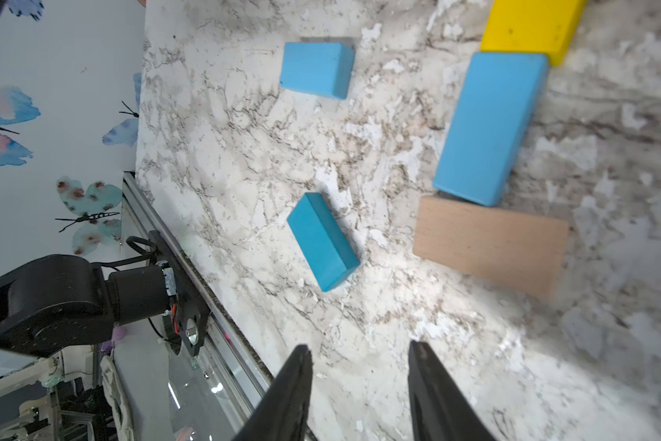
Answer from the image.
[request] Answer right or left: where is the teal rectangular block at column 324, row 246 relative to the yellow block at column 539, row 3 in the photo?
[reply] left
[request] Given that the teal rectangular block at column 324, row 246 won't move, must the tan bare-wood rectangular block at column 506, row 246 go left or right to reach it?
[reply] left
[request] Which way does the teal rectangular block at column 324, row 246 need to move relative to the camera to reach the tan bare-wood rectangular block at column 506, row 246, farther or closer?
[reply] closer
